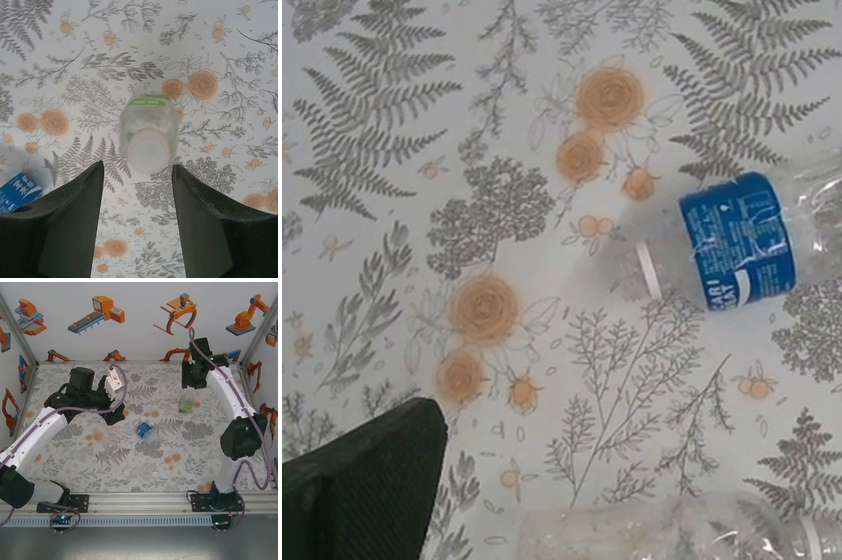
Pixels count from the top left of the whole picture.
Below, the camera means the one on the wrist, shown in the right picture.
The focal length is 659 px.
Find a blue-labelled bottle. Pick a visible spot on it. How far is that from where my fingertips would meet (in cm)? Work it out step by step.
Where the fingertips would meet: at (641, 414), depth ~ 14.9 cm
Blue-labelled bottle: at (769, 239), depth ~ 31.8 cm
Forward = object depth - fingertip depth = 31.8 - 14.9 = 16.9 cm
Right of the fingertips ~ 6.3 cm
Down from the fingertips ~ -6.4 cm
Straight-line distance = sqrt(forward**2 + right**2 + down**2) = sqrt(16.9**2 + 6.3**2 + (-6.4)**2) = 19.1 cm
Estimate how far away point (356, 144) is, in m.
0.400
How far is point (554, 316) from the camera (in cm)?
38.2
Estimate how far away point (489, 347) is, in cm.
38.2
